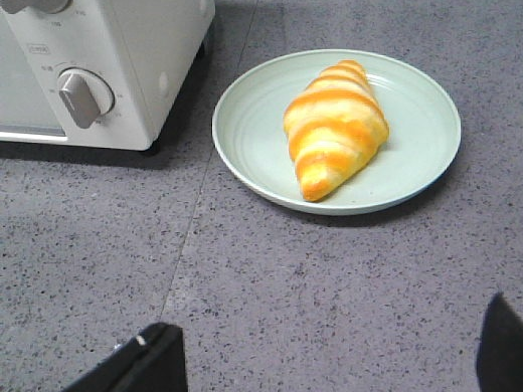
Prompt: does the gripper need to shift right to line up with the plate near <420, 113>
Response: Yes.

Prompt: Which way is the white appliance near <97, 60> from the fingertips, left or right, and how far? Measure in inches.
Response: Roughly 5.6in left for the white appliance near <97, 60>.

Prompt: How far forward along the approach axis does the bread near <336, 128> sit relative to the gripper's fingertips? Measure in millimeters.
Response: 266mm more.

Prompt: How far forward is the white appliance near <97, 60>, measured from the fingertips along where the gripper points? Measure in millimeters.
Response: The white appliance near <97, 60> is 228mm ahead.

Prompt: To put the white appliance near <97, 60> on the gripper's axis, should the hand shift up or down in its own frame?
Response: Go up.

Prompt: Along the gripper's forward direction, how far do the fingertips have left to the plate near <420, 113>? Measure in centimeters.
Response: It's 33.5cm.

